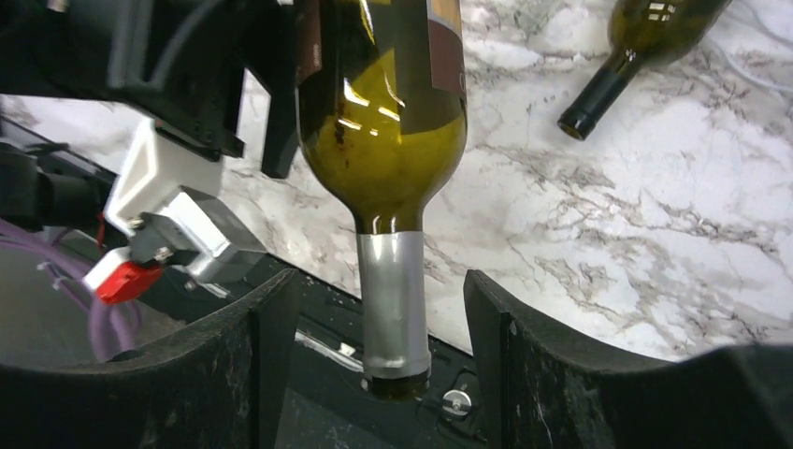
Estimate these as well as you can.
Is there more horizontal room between the bottle located at column 656, row 27 and the left edge of the photo than between it and the right edge?
Answer:
Yes.
With y growing downward, would a filter keeping objects whose y is smaller than the y of the bottle located at column 656, row 27 keep the marble located at column 626, row 224?
Answer:
No.
Of left or right, which half of the picture lacks the marble located at column 626, row 224?
Answer:
Left.
